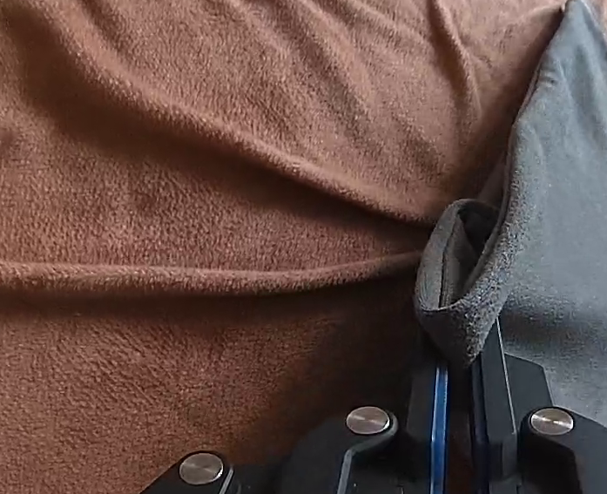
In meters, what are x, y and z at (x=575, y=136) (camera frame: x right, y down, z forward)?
(0.157, -0.063, 0.278)

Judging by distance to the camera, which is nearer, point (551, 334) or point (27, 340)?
point (27, 340)

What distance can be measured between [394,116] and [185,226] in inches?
4.58

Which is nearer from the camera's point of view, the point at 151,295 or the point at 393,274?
the point at 151,295

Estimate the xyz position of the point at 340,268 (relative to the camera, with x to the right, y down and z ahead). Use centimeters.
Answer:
(1.4, 0.8, 20.3)

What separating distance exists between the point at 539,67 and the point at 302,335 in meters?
0.22

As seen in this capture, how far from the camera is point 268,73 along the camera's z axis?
0.765 ft

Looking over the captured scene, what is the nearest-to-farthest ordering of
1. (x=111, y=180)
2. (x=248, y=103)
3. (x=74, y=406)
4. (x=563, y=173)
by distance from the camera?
(x=74, y=406), (x=111, y=180), (x=248, y=103), (x=563, y=173)

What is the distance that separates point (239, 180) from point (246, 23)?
8.2cm

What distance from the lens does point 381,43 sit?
0.27 meters

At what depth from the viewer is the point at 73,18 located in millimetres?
204

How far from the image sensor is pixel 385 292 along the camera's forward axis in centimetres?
21.6

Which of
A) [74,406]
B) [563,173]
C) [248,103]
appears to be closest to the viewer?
[74,406]

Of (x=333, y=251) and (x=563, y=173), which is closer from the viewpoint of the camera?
(x=333, y=251)

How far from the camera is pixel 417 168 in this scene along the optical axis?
0.25 metres

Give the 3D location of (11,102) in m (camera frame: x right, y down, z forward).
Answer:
(-0.124, -0.052, 0.192)

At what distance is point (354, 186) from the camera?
0.22 metres

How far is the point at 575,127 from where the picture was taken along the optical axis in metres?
0.28

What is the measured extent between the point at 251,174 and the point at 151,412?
0.10 meters

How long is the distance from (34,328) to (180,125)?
0.09 m

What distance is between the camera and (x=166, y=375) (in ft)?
0.59

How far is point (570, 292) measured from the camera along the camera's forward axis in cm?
22.9
